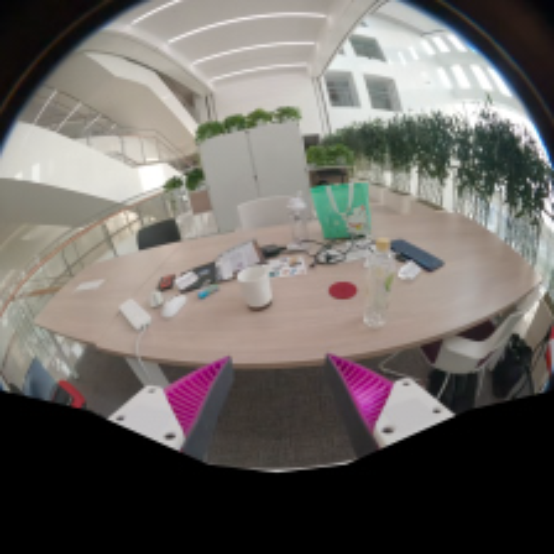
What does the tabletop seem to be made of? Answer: Light wood or wood laminate
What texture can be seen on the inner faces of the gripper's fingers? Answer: Rows of ridges
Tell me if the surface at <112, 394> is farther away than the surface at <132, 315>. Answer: yes
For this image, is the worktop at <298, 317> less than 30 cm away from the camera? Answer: no
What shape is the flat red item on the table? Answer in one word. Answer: Round
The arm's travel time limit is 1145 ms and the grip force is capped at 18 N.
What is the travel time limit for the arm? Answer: 1145 ms
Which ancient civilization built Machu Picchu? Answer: Machu Picchu was built by the Inca.
